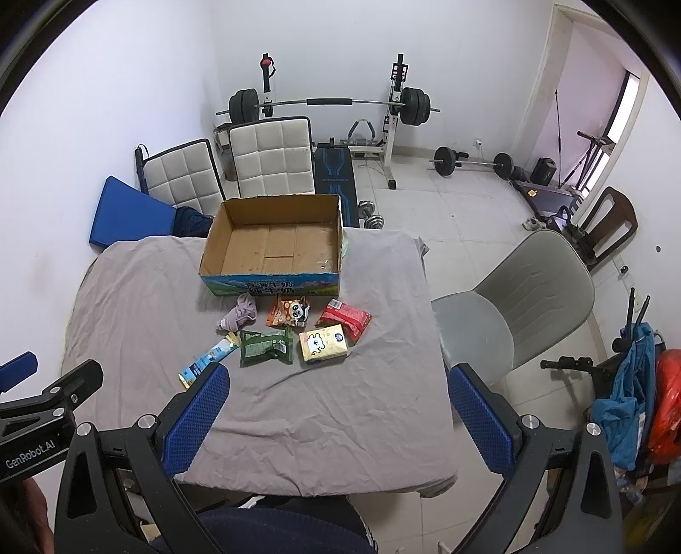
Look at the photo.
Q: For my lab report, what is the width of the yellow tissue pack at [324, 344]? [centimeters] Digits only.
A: 9.2
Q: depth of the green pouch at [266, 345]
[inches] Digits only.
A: 21.1
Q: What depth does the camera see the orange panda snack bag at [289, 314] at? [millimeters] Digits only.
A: 565
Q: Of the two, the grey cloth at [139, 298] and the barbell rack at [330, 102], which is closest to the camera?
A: grey cloth
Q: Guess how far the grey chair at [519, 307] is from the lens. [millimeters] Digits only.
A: 808
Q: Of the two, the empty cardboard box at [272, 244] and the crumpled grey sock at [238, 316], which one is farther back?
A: empty cardboard box
